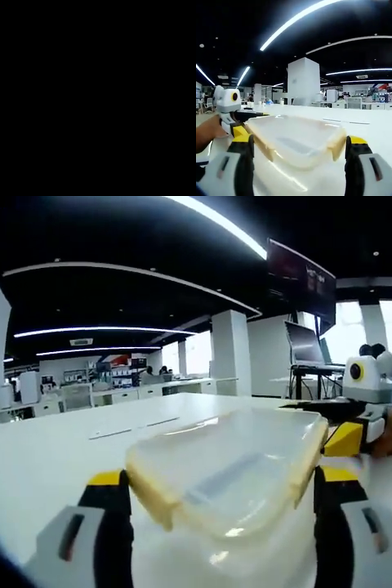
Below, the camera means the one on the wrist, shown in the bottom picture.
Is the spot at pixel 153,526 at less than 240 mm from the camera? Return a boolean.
true
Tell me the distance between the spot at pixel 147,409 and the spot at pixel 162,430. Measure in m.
0.335 m
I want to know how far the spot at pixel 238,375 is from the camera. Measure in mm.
4210 mm
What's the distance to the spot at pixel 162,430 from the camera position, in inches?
17.4 in
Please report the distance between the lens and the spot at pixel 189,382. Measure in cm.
314.0 cm
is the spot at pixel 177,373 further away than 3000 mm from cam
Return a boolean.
true
